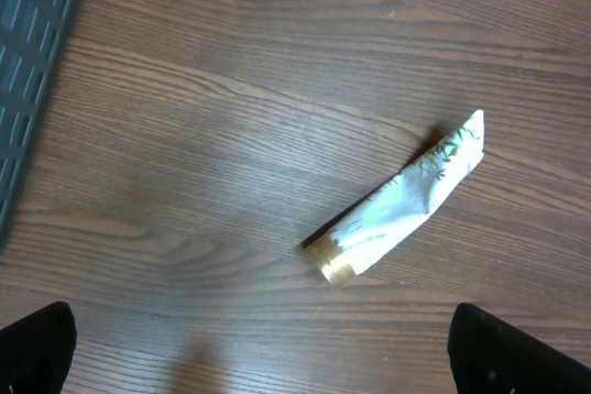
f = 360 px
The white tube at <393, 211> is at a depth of 33.9 cm.
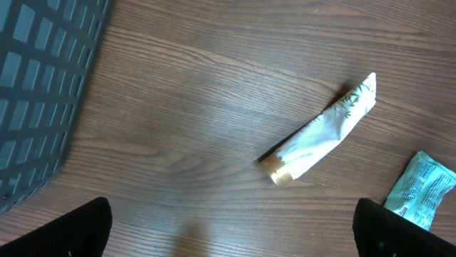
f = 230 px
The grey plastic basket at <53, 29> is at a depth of 21.3 cm.
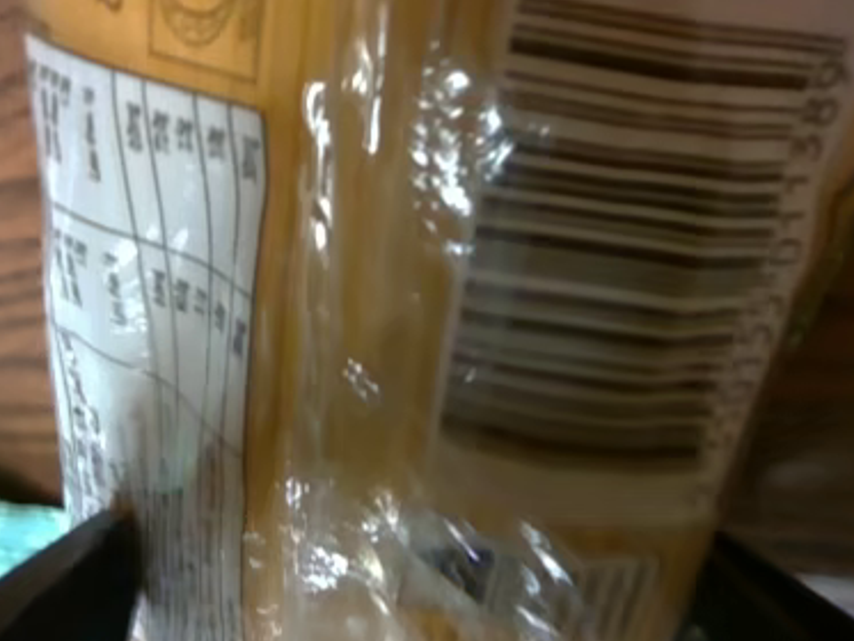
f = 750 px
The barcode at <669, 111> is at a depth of 4.9 cm.
